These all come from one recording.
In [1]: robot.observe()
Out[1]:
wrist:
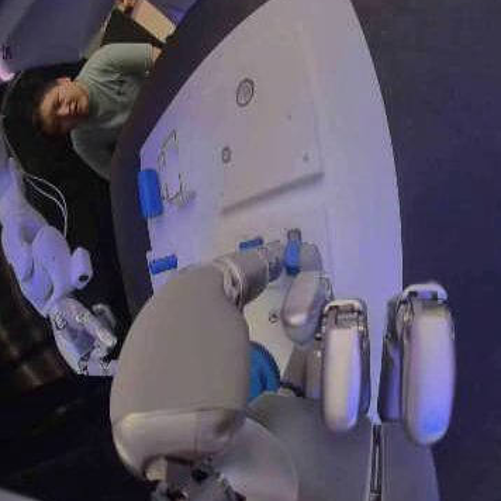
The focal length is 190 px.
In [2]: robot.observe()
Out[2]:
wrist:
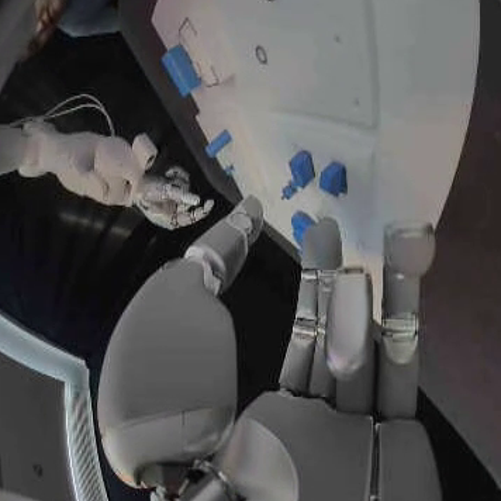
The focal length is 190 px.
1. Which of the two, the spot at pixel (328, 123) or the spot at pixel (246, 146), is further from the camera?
the spot at pixel (246, 146)
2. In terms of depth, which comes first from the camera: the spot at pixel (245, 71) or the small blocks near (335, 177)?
the small blocks near (335, 177)
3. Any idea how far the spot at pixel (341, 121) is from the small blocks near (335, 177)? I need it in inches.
1.3 inches
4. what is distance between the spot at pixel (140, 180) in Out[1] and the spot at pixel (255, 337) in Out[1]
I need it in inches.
9.5 inches
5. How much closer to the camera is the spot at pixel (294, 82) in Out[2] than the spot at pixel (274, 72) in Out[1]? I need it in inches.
0.9 inches
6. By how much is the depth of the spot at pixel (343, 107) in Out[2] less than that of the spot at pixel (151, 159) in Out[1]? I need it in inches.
7.4 inches
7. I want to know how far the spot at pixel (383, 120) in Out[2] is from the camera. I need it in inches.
3.4 inches
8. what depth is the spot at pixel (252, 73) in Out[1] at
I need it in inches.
6.0 inches
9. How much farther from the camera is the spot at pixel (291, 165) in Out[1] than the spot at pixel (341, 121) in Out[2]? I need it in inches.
1.0 inches
